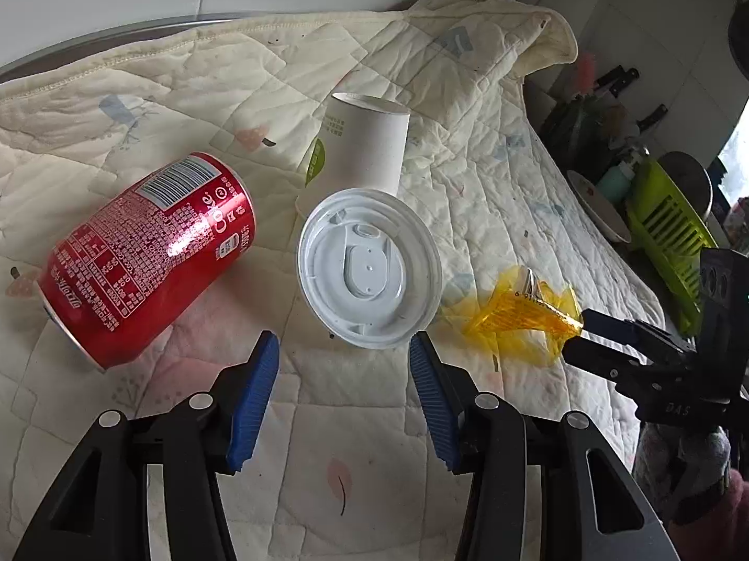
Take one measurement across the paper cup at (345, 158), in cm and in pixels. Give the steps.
Actual size ≈ 5.7 cm
Endpoints: (312, 151), (400, 170)
Size in the image = √((400 − 312)² + (170 − 151)²) = 90 px
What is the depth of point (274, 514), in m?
0.110
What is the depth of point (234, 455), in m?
0.062
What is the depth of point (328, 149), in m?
0.188
